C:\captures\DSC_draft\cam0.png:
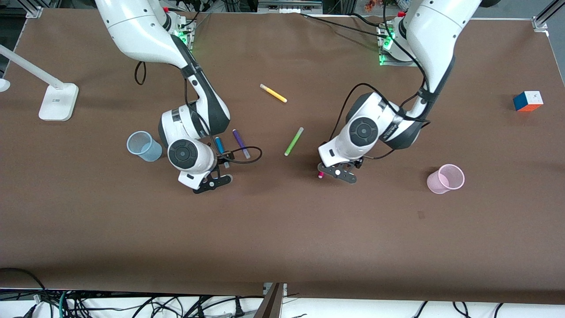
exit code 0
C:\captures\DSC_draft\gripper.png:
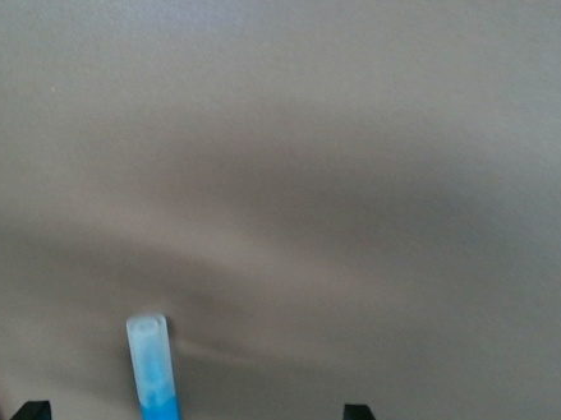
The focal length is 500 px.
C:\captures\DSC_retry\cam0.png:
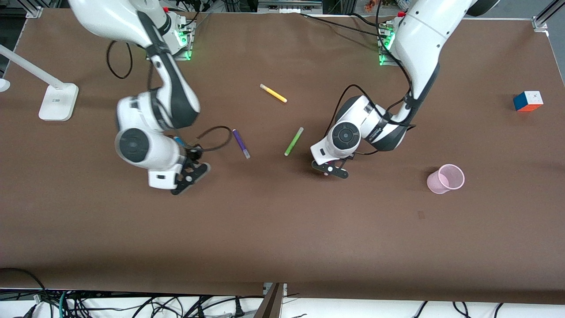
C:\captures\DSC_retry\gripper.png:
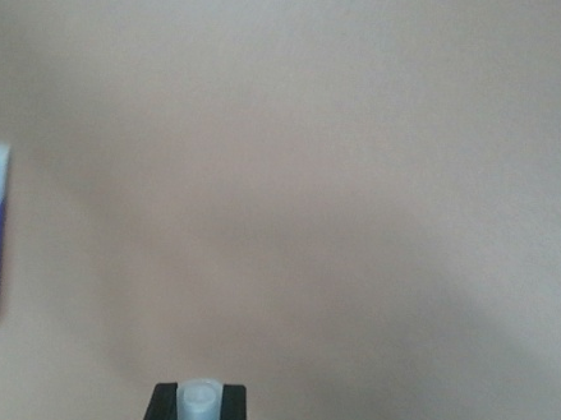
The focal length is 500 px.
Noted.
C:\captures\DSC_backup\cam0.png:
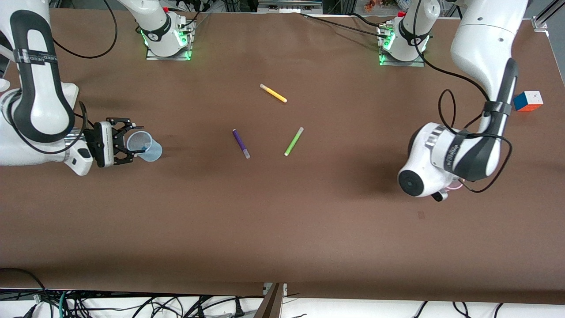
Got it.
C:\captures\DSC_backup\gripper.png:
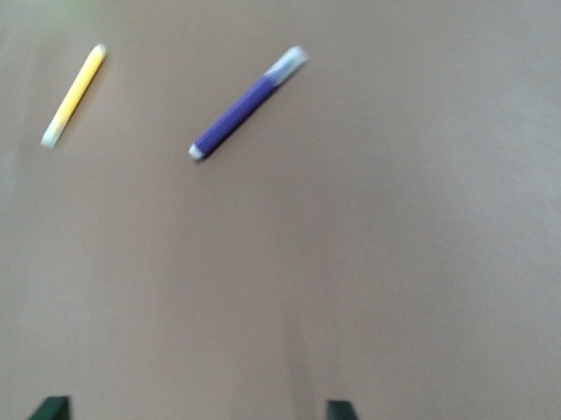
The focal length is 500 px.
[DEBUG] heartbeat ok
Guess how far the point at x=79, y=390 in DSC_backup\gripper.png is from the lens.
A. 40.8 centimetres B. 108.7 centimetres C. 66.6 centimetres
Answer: A. 40.8 centimetres
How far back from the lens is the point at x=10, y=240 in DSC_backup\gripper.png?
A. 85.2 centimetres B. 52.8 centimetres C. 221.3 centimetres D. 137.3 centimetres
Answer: B. 52.8 centimetres
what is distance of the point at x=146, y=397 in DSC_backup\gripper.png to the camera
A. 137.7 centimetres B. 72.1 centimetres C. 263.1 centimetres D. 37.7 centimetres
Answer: D. 37.7 centimetres
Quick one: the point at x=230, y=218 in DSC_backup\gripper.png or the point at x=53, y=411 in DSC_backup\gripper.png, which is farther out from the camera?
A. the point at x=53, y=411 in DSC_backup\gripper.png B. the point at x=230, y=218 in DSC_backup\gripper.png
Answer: B. the point at x=230, y=218 in DSC_backup\gripper.png
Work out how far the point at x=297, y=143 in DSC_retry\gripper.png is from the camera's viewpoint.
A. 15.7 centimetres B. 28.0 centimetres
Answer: B. 28.0 centimetres
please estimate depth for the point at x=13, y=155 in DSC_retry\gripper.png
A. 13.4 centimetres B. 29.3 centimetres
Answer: B. 29.3 centimetres
